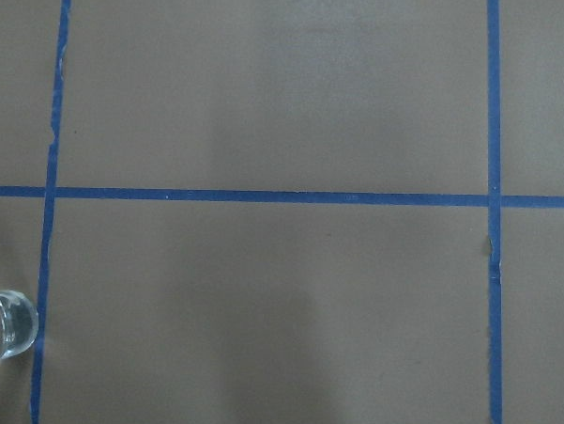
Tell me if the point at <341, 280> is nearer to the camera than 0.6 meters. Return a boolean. true
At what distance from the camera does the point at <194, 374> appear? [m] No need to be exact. roughly 0.39 meters
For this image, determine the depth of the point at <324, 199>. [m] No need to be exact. roughly 0.39 meters
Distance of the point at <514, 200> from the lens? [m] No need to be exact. roughly 0.37 meters
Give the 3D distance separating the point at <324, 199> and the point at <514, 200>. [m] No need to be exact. roughly 0.16 meters
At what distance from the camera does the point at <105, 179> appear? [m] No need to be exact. roughly 0.41 meters
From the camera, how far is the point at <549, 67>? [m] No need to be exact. roughly 0.38 meters
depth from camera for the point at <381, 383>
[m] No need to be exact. roughly 0.37 meters
